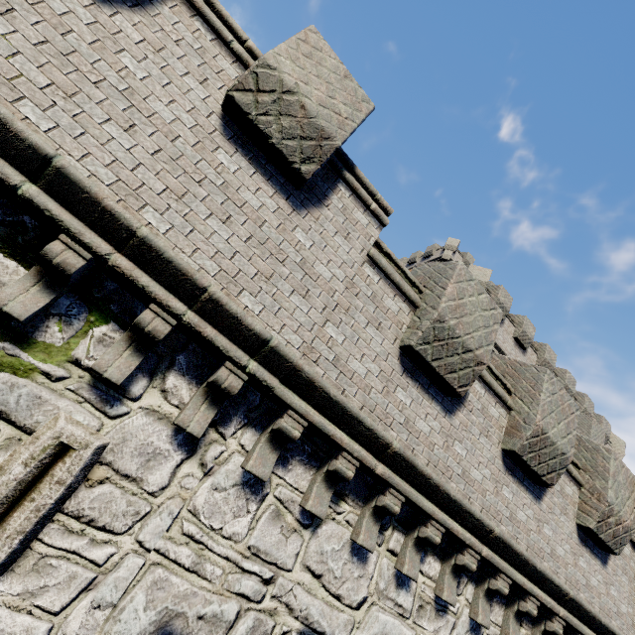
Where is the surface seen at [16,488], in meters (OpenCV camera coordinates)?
(-2.63, 1.49, 2.77)

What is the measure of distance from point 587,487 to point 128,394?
30.1 ft

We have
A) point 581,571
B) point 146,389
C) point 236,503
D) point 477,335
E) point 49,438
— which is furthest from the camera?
point 581,571

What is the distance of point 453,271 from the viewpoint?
5.20m

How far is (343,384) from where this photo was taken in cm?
428

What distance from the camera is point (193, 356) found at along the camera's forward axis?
12.5 ft

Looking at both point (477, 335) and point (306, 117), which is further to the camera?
point (477, 335)

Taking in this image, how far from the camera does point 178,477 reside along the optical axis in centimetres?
351

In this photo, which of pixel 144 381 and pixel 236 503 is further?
pixel 236 503

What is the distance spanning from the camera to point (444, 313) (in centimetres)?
480

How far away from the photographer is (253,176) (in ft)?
13.3

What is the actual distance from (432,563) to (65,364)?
19.6 feet

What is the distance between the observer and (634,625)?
7320 mm

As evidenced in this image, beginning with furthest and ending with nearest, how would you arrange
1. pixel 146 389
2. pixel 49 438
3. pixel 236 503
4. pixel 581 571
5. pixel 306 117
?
1. pixel 581 571
2. pixel 306 117
3. pixel 236 503
4. pixel 146 389
5. pixel 49 438

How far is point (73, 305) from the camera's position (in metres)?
3.28

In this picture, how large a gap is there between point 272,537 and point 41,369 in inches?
126

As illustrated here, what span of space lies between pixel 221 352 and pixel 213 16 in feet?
14.1

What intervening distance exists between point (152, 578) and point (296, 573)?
171cm

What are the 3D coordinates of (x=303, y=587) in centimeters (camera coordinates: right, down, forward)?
(-18, 344, 404)

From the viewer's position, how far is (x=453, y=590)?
16.8ft

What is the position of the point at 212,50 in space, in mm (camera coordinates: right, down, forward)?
(-1338, -3418, 4059)

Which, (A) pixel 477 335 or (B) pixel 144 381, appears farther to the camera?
(A) pixel 477 335

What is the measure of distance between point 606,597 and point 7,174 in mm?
12290
